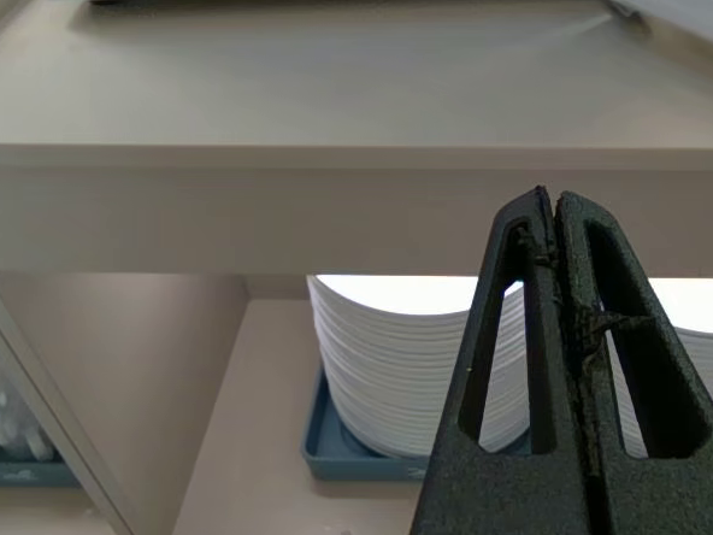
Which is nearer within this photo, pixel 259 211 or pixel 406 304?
pixel 259 211

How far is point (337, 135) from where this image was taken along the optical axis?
0.42m

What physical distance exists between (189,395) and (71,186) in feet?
1.46

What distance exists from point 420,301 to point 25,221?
0.31m

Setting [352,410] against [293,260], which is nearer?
[293,260]

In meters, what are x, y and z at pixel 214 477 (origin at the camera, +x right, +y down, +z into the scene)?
(-0.145, 0.221, 0.869)

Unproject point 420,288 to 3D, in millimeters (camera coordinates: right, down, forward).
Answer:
(56, 18, 679)

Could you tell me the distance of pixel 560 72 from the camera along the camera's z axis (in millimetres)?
443

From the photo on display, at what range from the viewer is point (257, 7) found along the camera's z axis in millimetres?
533

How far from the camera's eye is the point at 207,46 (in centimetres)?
50.2

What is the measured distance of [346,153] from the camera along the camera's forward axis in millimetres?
415

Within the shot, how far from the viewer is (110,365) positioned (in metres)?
0.71

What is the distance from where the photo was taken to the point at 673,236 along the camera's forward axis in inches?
16.57

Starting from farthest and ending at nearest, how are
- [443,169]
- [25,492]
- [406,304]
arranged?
[25,492], [406,304], [443,169]

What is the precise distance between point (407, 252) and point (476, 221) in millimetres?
48

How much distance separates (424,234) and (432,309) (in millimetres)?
227

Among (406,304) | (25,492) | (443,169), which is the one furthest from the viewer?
(25,492)

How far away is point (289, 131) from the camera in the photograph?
42.5cm

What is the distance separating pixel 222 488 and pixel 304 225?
19.30 inches

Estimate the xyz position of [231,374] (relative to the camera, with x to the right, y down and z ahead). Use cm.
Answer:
(-14.1, 12.4, 96.0)

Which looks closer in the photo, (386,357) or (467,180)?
(467,180)

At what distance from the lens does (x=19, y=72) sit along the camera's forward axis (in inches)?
19.51

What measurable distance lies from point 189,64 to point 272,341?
54.0 centimetres
